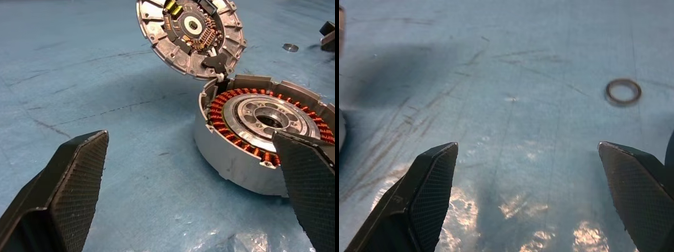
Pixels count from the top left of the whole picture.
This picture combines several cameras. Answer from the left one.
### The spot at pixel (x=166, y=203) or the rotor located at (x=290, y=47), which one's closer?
spot at pixel (x=166, y=203)

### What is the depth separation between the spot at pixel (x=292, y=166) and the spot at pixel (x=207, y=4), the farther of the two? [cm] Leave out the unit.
9.8

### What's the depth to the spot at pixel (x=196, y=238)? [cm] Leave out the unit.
11.4

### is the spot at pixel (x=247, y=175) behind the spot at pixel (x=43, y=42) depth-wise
no

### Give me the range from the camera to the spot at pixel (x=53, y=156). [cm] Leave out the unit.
7.5

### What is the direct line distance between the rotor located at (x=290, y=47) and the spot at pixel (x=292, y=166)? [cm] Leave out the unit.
29.2

